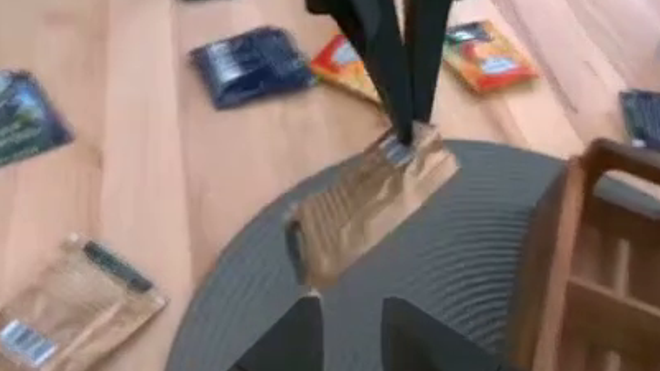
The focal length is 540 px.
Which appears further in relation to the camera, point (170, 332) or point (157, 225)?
point (157, 225)

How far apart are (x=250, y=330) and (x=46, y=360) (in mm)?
92

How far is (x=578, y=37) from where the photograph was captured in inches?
18.38

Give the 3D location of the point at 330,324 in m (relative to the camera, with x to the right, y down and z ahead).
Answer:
(0.000, 0.070, 0.264)

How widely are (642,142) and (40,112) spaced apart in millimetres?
401

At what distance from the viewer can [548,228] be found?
281 mm

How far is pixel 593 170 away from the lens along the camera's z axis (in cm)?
29.1

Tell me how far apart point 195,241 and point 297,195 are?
6.5cm

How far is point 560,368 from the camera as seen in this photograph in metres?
0.26

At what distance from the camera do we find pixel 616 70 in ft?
1.46

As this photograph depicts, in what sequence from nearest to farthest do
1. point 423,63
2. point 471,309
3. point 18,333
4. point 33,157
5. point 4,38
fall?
point 423,63 → point 18,333 → point 471,309 → point 33,157 → point 4,38

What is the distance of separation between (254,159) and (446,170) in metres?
0.17

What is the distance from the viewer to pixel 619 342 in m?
0.26

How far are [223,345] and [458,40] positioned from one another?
30.3cm

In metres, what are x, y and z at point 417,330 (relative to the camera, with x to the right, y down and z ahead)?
(0.014, 0.024, 0.088)

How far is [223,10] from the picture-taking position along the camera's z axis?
1.373 ft

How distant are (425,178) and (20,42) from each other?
31.9 cm

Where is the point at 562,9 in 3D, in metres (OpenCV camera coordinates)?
(0.204, -0.154, 0.492)

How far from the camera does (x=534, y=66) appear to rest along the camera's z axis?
0.43 metres

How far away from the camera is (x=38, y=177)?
0.970 ft

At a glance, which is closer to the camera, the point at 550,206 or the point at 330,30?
the point at 550,206

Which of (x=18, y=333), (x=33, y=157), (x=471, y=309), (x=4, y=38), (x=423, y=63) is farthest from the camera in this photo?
(x=4, y=38)

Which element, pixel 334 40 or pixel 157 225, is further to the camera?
pixel 334 40
